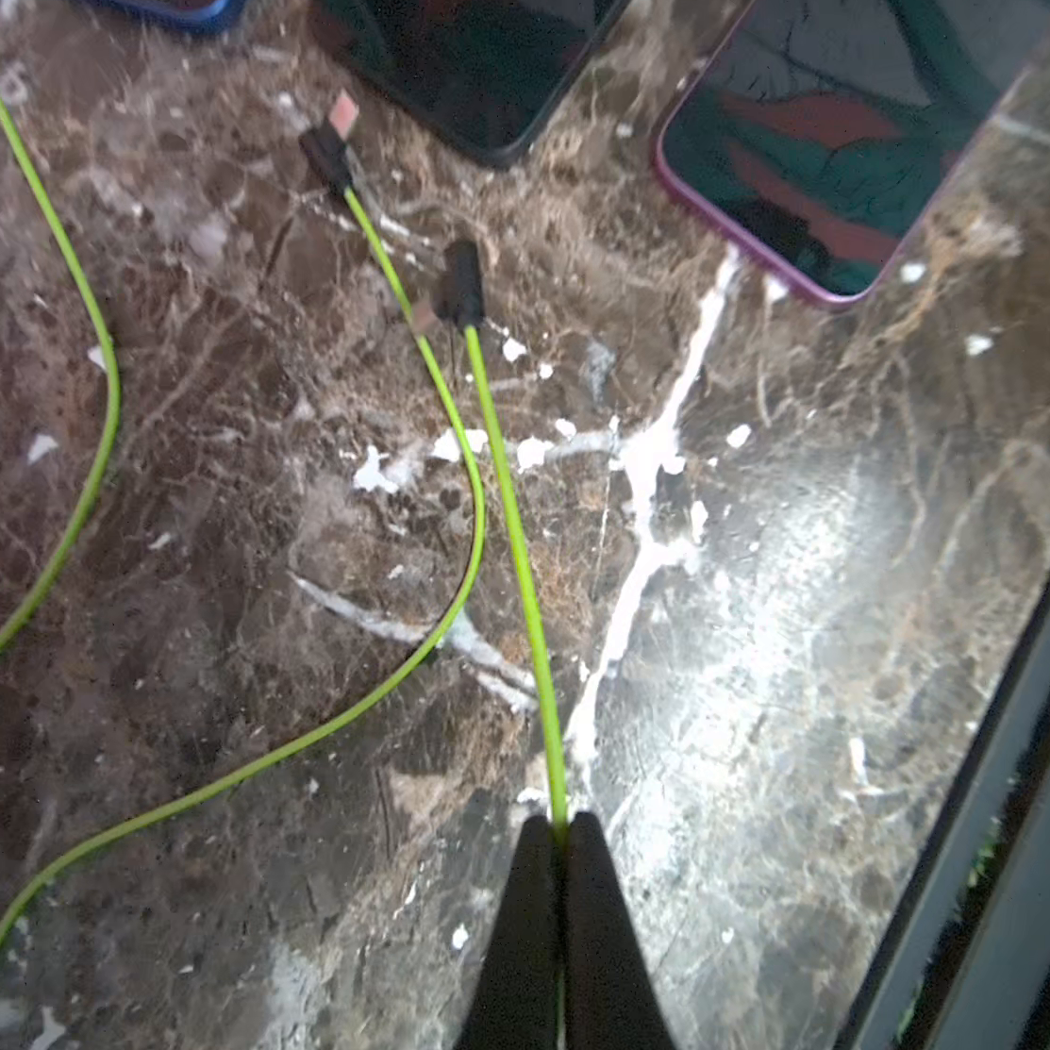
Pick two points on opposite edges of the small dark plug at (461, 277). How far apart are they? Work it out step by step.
True size ~ 2.3 cm
Opposite edges: (461, 238), (461, 328)
Size in the image = 328 - 238 = 90 px
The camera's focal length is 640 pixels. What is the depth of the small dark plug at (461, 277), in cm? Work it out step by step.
Depth = focal length * true size / size in the image = 640 * 2.3 / 90 = 16.4 cm
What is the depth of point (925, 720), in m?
0.172
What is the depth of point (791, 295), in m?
0.178
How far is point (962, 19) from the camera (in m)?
0.178
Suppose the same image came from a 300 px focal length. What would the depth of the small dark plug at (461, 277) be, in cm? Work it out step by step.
Depth = focal length * true size / size in the image = 300 * 2.3 / 90 = 7.7 cm
